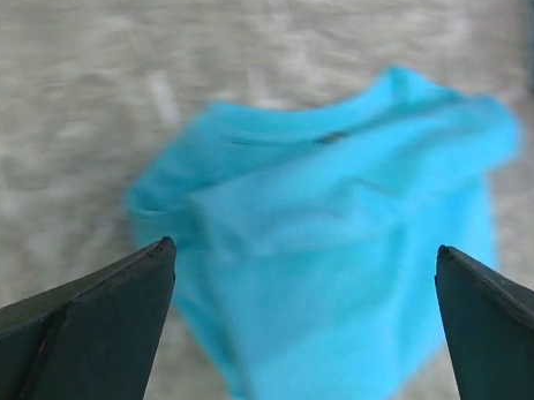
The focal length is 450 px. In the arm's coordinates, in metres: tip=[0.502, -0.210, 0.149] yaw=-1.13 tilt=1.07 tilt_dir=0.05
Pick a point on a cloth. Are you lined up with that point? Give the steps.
Cloth: pixel (309, 219)
Where the gripper would land if it went straight down: (203, 243)
Gap right in the image: about 0.064 m
Gap up in the image: about 0.014 m
Image right, in the arm's axes = (cos(yaw), sin(yaw)) = (cos(-1.13), sin(-1.13)) = (0.427, -0.904)
Image up, in the arm's axes = (-sin(yaw), cos(yaw)) = (0.904, 0.427)
Move = gap right * image right + gap up * image up = 0.064 * (0.427, -0.904) + 0.014 * (0.904, 0.427) = (0.040, -0.052) m
Target = tip + move = (0.502, -0.210) + (0.040, -0.052) = (0.542, -0.262) m
Distance to move = sqrt(0.040^2 + (-0.052)^2) = 0.066 m
Lined up (within 0.02 m)? 0.066 >= 0.02, so no
